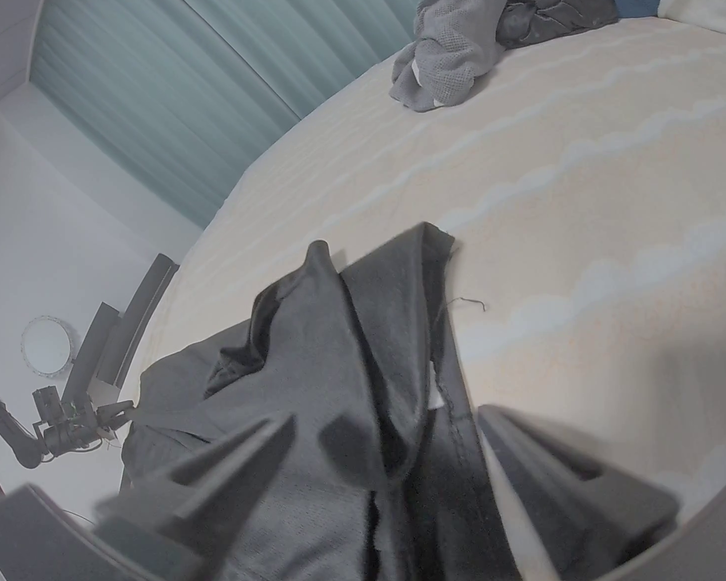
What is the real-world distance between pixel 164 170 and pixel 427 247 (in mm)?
2537

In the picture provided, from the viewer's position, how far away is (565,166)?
0.109 metres

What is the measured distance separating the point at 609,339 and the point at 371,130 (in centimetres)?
36.0

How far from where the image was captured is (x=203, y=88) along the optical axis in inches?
47.20

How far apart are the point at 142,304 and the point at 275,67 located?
1.998m

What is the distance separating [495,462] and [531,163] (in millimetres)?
158

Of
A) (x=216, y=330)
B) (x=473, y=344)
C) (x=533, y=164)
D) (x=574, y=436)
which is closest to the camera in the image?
(x=574, y=436)

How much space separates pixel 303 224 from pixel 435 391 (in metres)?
0.242

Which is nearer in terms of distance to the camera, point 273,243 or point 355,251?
point 355,251

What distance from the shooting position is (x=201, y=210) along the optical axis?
2129 millimetres

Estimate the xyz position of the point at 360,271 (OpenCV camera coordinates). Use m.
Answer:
(-0.002, -0.012, 0.167)

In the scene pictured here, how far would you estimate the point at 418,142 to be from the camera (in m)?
0.223

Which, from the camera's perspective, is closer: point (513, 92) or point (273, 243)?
point (513, 92)

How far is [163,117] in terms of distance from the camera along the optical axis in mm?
1339

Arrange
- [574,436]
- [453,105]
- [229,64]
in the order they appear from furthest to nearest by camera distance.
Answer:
[229,64] > [453,105] > [574,436]

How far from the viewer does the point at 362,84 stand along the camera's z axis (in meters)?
0.653

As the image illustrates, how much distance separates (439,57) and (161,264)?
8.397ft

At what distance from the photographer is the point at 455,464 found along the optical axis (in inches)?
3.27

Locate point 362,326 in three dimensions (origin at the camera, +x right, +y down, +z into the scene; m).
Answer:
(0.000, 0.021, 0.153)

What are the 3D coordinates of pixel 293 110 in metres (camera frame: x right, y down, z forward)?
(-0.432, -1.077, 1.335)

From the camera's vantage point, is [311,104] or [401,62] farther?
[311,104]

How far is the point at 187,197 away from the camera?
1999 mm

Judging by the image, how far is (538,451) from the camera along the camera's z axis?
63 mm
